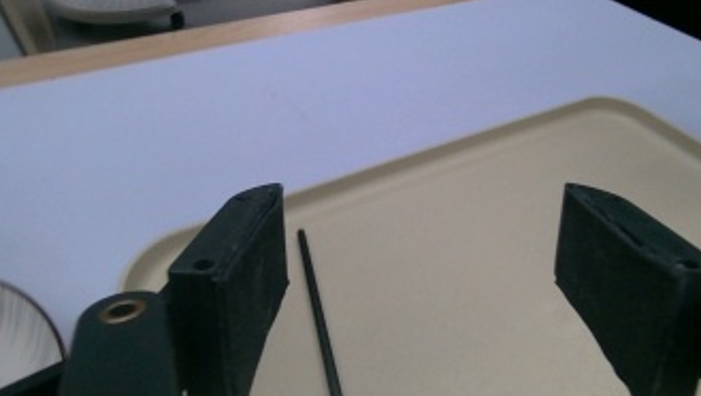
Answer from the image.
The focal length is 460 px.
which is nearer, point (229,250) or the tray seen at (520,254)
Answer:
point (229,250)
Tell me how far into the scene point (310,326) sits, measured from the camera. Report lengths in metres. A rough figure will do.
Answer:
0.22 metres
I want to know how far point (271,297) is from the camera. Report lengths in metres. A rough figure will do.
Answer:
0.09 metres
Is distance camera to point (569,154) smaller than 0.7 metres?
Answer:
yes
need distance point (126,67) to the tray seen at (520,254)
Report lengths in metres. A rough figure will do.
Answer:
0.35 metres
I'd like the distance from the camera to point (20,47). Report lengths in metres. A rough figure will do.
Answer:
1.22 metres
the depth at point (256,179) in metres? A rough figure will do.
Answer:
0.30 metres
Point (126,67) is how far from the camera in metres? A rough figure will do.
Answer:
0.40 metres
